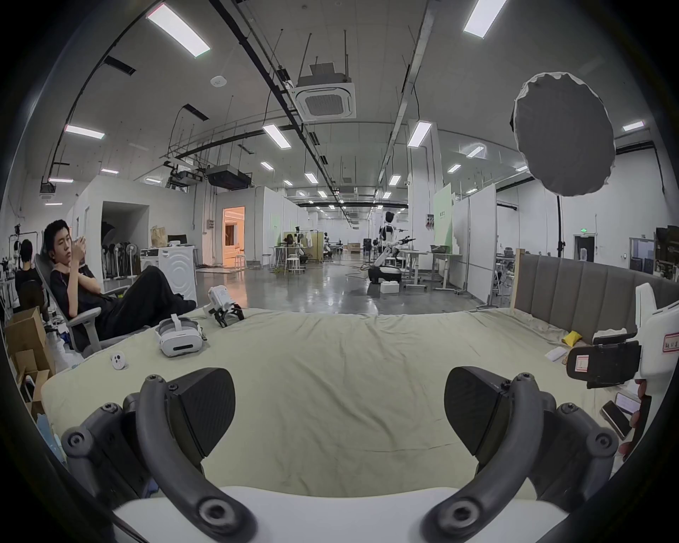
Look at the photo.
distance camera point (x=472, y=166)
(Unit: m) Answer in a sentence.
From where the picture was taken, point (x=472, y=166) is about 5.900 m away.

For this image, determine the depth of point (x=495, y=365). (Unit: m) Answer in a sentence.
Point (x=495, y=365) has a depth from the camera of 0.476 m.

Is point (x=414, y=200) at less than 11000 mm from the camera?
Yep

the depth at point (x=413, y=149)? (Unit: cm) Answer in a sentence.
From the lens, point (x=413, y=149) is about 531.9 cm away.

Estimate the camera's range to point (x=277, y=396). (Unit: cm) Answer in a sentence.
Point (x=277, y=396) has a depth from the camera of 41.5 cm.

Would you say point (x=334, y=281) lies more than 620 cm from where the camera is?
Nope

